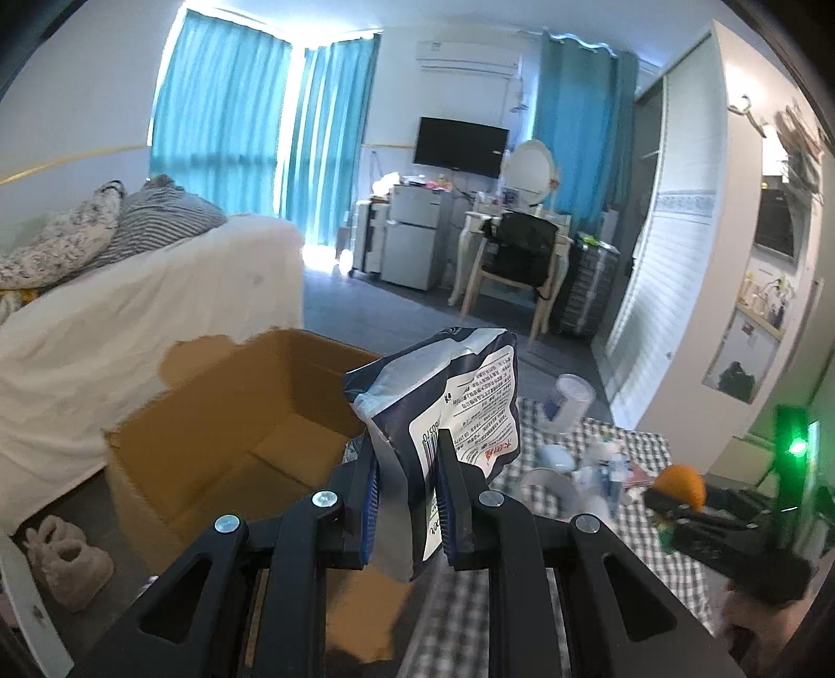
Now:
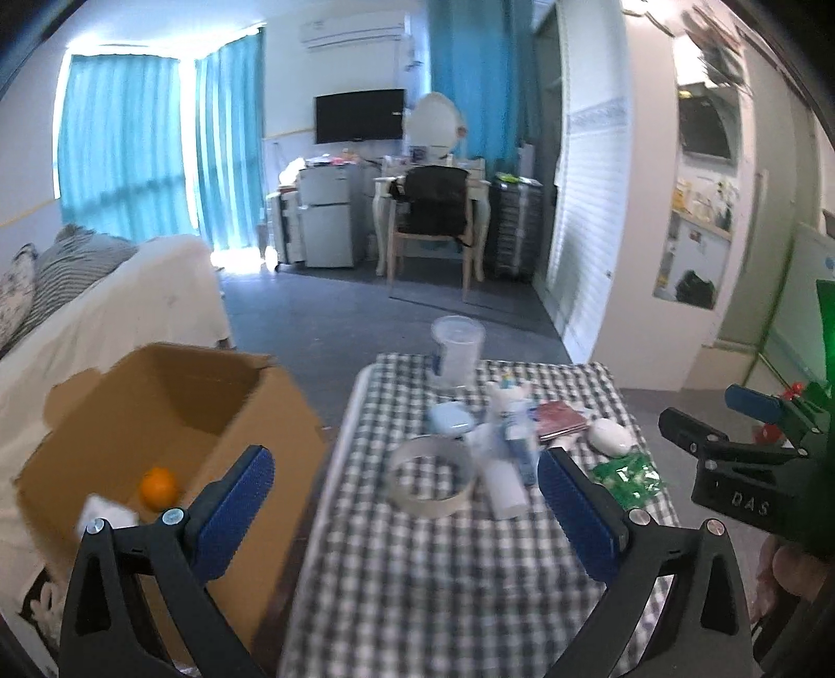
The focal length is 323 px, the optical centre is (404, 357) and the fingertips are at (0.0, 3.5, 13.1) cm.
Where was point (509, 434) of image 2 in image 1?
[612, 477]
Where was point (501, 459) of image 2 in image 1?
[599, 495]
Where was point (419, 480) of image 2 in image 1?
[534, 503]
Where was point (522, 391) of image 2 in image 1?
[616, 446]
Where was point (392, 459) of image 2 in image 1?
[517, 484]
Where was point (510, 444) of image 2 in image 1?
[609, 484]
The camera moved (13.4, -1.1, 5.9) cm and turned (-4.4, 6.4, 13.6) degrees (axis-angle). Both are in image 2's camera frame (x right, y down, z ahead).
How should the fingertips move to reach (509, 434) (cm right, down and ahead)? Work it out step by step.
Match in image 1: (612, 477)
Lens distortion: too large to triangulate
Depth ≈ 27.1 cm
Right of the camera ≈ 9.4 cm
Down from the camera ≈ 6.9 cm
Offset = (right, down, depth) − fingertips = (9.4, 6.9, 27.1) − (0.0, 3.5, 13.1) = (9.4, 3.4, 14.0) cm
Between the fingers? no
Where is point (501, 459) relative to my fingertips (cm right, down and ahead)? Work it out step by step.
Match in image 1: (599, 495)
Lens distortion: too large to triangulate
Depth ≈ 28.5 cm
Right of the camera ≈ 9.1 cm
Down from the camera ≈ 9.6 cm
Offset = (right, down, depth) − fingertips = (9.1, 9.6, 28.5) − (0.0, 3.5, 13.1) = (9.1, 6.1, 15.4) cm
Between the fingers? no
